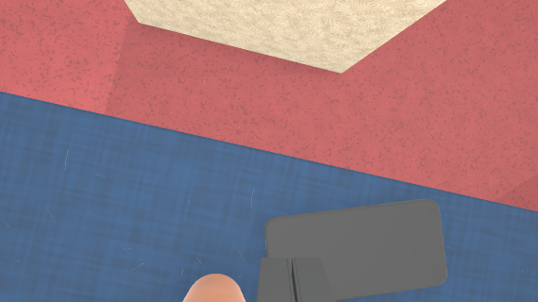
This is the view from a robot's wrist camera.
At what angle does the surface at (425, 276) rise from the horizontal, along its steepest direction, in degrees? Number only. 0
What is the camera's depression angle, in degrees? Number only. 83
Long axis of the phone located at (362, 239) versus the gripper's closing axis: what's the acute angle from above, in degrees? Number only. 5
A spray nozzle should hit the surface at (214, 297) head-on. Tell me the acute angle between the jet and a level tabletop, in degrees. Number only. 6
